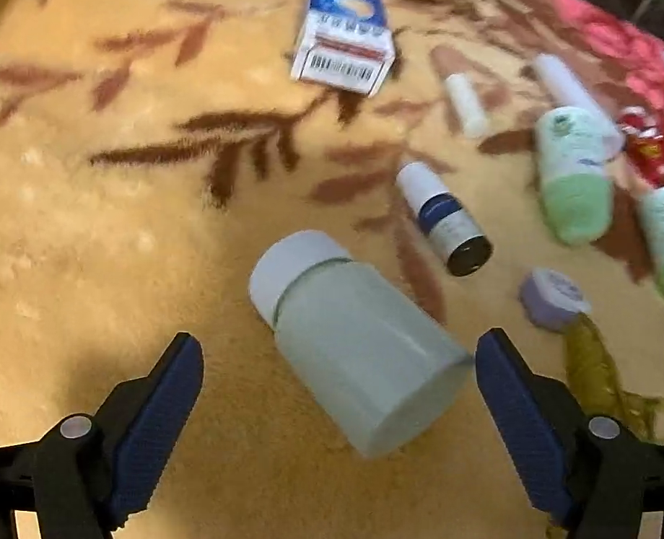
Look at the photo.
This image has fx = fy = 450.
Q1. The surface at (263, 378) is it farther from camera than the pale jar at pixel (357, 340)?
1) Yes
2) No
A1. 1

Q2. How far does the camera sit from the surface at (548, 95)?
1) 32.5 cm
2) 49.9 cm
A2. 1

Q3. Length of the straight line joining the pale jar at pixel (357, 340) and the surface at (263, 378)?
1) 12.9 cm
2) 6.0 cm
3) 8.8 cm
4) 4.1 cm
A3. 4

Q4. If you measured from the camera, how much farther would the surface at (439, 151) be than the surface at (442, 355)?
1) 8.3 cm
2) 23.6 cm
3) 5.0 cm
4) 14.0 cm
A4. 4

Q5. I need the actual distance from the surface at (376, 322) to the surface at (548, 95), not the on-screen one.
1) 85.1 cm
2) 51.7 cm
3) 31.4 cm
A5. 3

